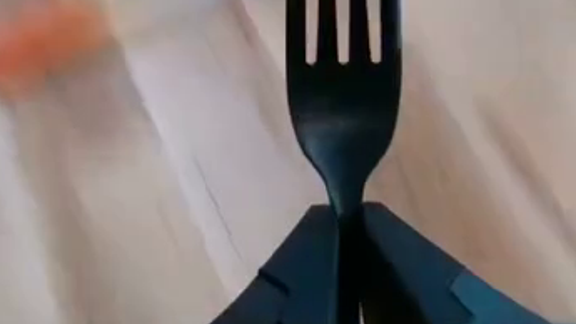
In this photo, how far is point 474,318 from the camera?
6.2 cm

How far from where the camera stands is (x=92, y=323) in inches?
5.84

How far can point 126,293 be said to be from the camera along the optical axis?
5.93 inches

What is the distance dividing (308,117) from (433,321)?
0.05 metres

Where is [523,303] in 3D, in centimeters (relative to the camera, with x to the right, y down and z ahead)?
(6.0, 3.6, 13.8)

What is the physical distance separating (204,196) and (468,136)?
0.258 feet

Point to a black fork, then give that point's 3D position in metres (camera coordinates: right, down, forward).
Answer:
(346, 106), at (0.011, -0.011, 0.104)

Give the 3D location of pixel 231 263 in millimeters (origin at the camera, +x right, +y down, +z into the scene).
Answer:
(-16, 28, 150)

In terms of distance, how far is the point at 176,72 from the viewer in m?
0.18

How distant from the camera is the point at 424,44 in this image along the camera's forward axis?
169 mm

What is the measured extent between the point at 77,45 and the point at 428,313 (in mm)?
159

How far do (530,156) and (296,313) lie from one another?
113mm

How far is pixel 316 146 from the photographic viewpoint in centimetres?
10.4

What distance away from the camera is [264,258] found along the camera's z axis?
0.492 feet

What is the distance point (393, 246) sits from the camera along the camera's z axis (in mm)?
83

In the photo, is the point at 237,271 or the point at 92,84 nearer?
the point at 237,271

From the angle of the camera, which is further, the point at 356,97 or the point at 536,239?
the point at 536,239

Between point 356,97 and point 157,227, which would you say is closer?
point 356,97
